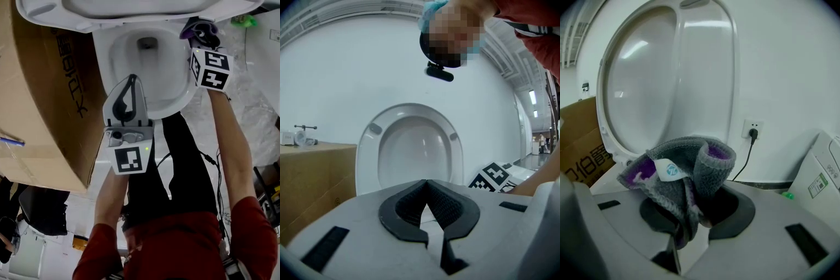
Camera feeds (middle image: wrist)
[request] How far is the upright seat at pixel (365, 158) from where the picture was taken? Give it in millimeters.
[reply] 202
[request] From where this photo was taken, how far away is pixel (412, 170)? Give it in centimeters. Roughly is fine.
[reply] 25
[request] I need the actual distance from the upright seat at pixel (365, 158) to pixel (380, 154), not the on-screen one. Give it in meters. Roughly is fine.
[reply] 0.04
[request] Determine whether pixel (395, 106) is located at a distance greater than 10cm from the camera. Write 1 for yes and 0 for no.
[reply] 1
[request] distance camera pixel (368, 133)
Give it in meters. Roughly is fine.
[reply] 0.22
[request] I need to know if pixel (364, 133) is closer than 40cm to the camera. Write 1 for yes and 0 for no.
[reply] 1
